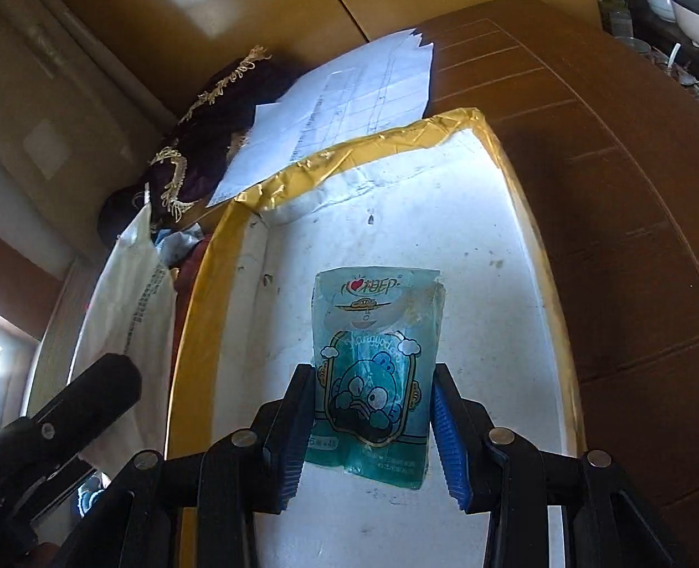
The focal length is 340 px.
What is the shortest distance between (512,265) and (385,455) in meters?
0.108

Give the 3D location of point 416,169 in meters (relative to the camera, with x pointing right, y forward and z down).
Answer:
(0.043, 0.210, -0.074)

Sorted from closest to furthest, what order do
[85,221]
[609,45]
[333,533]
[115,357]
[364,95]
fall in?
[115,357], [333,533], [609,45], [364,95], [85,221]

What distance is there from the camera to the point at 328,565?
0.402 ft

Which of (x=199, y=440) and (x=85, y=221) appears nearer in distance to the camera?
(x=199, y=440)

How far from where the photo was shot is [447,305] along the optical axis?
0.162 meters

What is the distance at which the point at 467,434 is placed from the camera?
0.250 ft

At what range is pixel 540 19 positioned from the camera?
271 millimetres

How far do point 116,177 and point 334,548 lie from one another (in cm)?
60.8

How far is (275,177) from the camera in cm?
22.7

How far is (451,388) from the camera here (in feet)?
0.318

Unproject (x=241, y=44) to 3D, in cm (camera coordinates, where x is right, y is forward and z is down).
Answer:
(-19.8, 47.1, -42.0)

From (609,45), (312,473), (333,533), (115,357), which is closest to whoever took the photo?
(115,357)

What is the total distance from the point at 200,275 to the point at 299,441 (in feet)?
0.505

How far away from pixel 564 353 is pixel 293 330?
0.155 metres

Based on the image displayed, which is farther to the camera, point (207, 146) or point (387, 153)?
point (207, 146)

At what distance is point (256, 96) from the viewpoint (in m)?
0.473

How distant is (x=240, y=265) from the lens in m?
0.233

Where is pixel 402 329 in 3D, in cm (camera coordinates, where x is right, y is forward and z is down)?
(1.7, 10.5, 1.4)

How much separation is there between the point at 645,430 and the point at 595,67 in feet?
0.934

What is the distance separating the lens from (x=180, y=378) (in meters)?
0.173

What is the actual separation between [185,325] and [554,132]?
0.882 ft

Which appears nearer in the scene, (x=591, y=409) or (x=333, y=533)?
(x=591, y=409)
